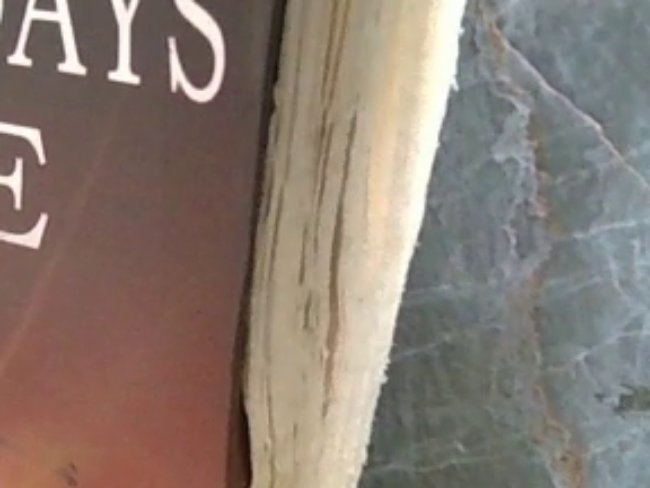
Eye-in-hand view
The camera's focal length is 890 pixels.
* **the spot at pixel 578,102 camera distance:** 90 millimeters
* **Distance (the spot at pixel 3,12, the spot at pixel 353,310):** 48 millimeters
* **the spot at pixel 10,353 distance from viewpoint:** 97 millimeters
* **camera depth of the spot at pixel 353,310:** 81 millimeters
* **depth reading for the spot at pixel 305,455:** 82 millimeters
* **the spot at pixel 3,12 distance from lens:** 92 millimeters
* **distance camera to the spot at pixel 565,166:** 91 millimeters
